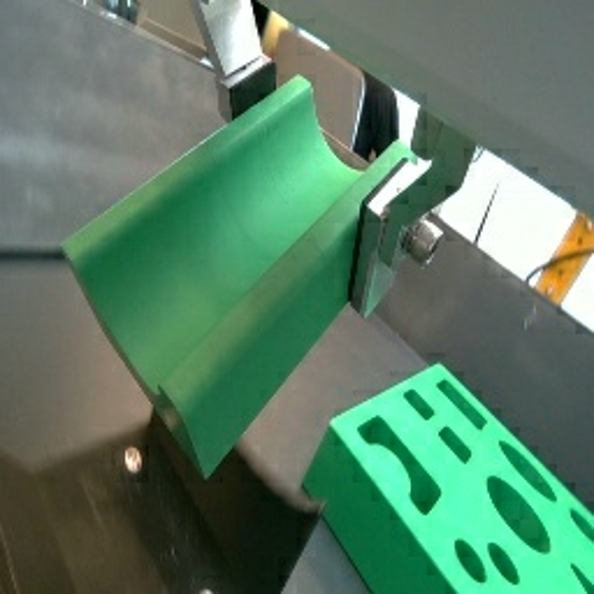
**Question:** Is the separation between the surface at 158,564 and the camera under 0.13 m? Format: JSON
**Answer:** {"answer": false}

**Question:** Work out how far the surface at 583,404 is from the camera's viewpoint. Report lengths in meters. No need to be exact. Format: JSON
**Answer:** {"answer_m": 0.45}

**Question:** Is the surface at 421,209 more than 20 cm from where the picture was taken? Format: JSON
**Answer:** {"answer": false}

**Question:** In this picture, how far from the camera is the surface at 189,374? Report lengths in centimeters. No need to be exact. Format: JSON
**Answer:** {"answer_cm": 9}

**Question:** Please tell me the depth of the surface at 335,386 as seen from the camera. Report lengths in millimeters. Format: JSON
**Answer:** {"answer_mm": 393}

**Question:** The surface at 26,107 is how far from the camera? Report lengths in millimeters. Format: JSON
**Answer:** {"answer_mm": 322}

